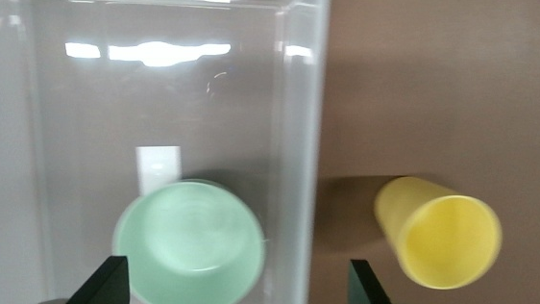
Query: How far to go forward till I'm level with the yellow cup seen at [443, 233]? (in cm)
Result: 16.7 cm.
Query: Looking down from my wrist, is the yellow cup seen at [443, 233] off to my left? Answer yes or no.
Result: No.
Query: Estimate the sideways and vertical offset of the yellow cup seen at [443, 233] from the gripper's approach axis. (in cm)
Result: 17.2 cm right, 3.7 cm down.
